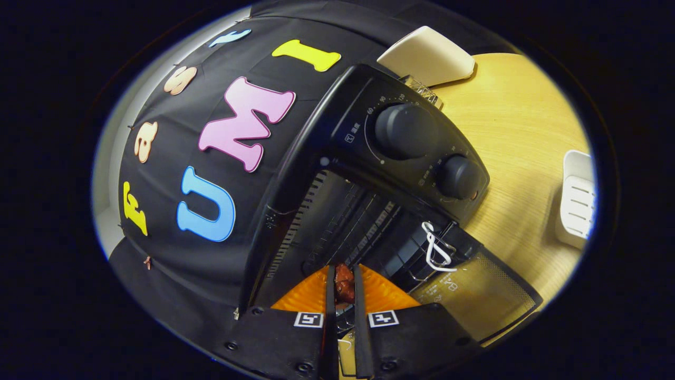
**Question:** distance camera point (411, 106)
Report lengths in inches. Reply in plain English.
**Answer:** In camera coordinates, point (411, 106) has a depth of 3.2 in.

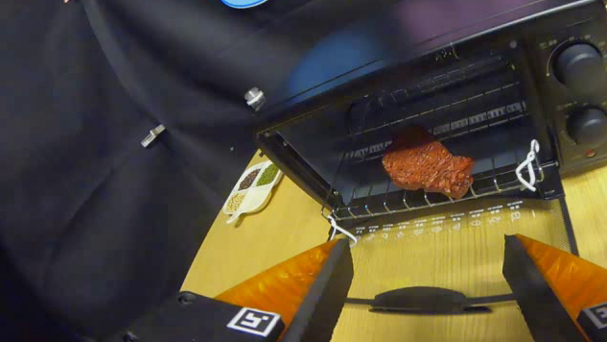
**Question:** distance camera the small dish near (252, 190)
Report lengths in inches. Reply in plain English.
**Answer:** In camera coordinates, the small dish near (252, 190) has a depth of 23.9 in.

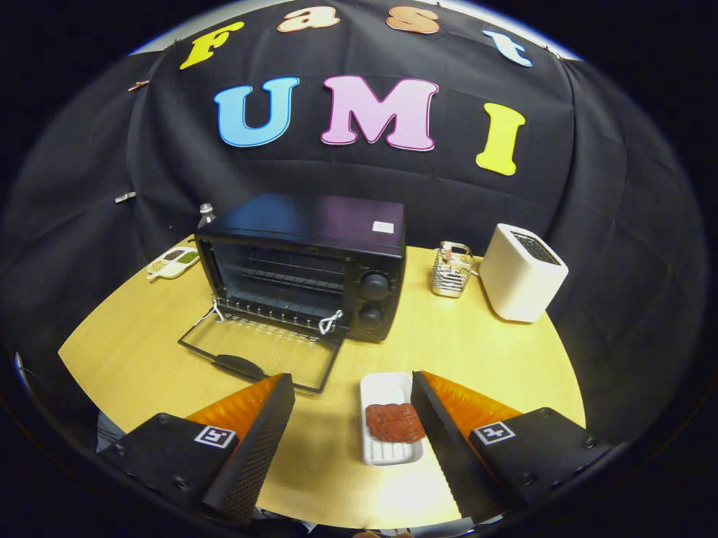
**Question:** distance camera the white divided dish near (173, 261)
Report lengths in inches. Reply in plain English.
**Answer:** In camera coordinates, the white divided dish near (173, 261) has a depth of 21.4 in.

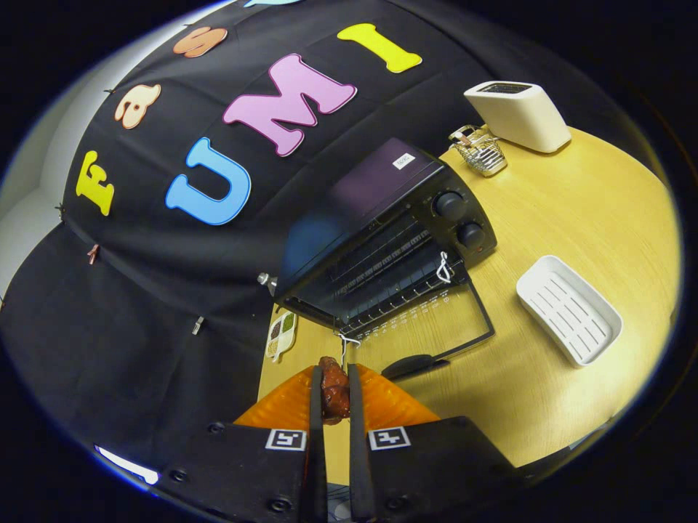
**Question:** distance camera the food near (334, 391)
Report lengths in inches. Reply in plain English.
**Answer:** In camera coordinates, the food near (334, 391) has a depth of 3.9 in.

